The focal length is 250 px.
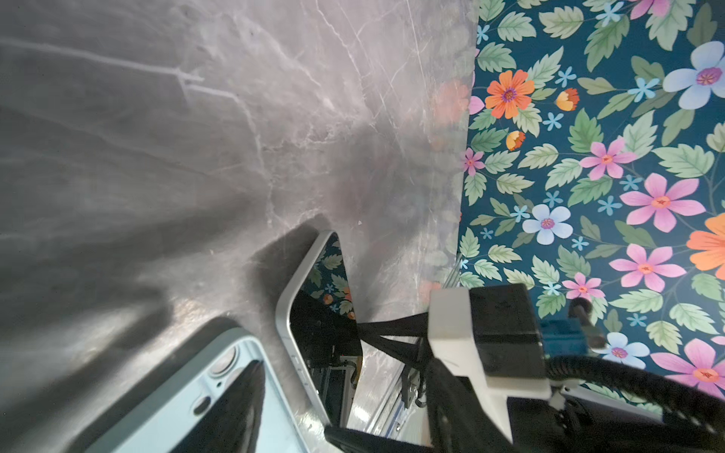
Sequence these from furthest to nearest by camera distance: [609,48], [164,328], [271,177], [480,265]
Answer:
[480,265]
[609,48]
[271,177]
[164,328]

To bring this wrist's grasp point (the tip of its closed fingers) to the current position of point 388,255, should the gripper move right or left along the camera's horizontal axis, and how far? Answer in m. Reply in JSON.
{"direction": "right", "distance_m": 0.045}

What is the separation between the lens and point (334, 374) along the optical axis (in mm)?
176

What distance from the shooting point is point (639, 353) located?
1.783 feet

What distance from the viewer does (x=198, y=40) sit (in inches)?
3.80

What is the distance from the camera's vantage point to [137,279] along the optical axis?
0.298ft

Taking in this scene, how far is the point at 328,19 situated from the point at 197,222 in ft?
0.444

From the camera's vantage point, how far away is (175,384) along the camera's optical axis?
0.352 feet

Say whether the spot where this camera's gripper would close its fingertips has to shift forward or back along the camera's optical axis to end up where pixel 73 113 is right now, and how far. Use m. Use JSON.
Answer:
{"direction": "back", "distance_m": 0.021}

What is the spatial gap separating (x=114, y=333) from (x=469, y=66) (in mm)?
599

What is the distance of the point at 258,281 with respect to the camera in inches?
5.36

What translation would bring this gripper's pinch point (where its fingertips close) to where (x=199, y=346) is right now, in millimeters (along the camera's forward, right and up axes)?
(20, -66, 2)

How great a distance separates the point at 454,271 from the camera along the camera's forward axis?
63.0 centimetres

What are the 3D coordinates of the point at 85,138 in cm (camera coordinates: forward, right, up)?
(7.5, -7.9, 2.6)

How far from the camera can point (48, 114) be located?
69mm

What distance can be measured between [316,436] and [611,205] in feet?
2.166

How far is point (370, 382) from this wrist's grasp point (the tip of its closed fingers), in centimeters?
21.9

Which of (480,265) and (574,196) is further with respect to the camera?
(480,265)

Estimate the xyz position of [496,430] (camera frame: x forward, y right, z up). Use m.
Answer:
(0.060, 0.036, -0.045)

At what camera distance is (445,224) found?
0.491m

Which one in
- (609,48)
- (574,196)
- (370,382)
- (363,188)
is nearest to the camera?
(363,188)

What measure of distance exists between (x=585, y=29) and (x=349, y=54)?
1.843 ft

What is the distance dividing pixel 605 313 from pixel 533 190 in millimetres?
297

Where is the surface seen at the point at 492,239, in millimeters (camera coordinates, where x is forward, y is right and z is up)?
(647, 370, -24)

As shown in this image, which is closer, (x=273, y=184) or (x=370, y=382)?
(x=273, y=184)

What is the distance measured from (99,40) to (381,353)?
12.29 inches

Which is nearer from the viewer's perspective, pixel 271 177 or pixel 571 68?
pixel 271 177
